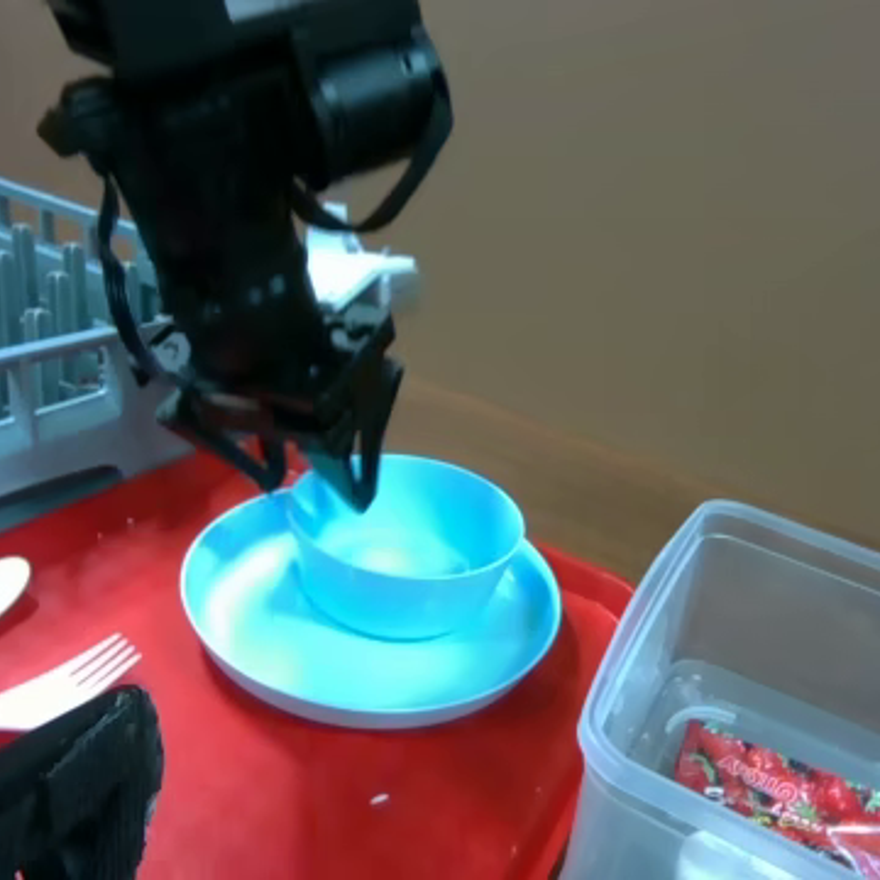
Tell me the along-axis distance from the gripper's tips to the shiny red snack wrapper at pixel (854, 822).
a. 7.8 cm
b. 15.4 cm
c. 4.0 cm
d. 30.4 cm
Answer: b
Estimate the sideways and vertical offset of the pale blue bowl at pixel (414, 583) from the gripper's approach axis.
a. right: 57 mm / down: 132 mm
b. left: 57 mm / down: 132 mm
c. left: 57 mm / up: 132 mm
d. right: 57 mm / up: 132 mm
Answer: b
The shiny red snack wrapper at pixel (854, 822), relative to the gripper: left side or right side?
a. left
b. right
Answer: b
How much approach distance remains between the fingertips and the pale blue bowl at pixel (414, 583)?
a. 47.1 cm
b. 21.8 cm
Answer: b
